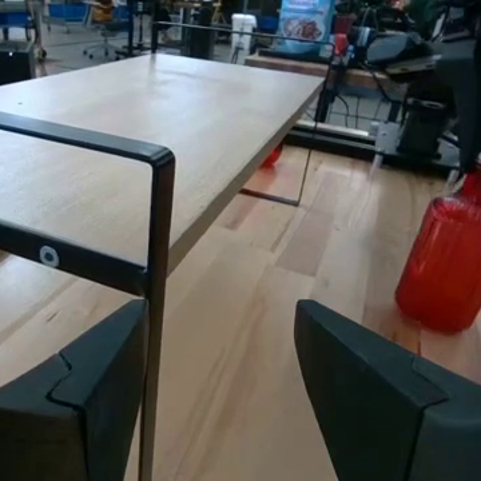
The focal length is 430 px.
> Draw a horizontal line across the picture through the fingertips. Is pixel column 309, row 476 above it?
No.
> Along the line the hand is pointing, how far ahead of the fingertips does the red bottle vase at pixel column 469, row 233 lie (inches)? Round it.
Estimated 7 inches.
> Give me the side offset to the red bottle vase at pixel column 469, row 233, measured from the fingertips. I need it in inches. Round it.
Just about 7 inches to the right.
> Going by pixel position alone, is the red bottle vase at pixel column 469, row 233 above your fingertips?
Yes.
